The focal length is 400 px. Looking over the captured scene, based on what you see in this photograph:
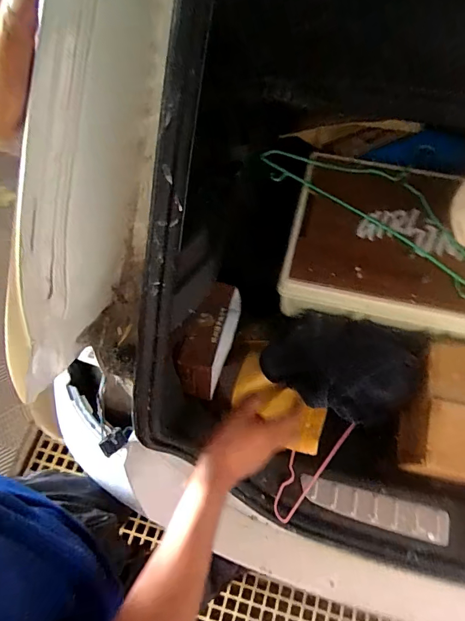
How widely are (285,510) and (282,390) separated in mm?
205

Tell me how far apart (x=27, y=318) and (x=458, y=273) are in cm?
60.9

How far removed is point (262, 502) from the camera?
678 millimetres

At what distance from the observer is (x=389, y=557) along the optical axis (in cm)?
62.6

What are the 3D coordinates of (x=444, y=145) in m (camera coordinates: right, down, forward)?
(0.381, -0.295, 0.700)

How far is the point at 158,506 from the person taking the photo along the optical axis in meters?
0.670

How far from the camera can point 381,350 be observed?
664mm

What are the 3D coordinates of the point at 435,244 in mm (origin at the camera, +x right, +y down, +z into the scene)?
(344, -111, 655)

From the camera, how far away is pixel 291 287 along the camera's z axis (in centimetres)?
65.8

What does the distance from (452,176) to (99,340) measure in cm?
65.1

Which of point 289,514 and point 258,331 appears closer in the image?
point 289,514

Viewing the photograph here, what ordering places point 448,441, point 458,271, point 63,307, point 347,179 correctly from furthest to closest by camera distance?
point 347,179, point 458,271, point 448,441, point 63,307

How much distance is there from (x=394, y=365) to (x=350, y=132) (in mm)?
442

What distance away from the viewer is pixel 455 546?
62.7 centimetres

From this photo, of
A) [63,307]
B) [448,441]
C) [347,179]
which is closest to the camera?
[63,307]

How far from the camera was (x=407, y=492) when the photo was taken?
2.217ft

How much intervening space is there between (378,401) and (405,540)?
23.3 centimetres

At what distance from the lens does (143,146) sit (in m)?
0.397

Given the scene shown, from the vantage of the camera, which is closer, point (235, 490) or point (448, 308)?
point (448, 308)

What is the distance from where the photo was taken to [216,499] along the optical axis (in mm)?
435

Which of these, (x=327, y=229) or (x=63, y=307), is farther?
(x=327, y=229)

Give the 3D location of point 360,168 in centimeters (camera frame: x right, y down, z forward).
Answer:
(23.7, -25.8, 72.9)

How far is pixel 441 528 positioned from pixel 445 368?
0.898 feet
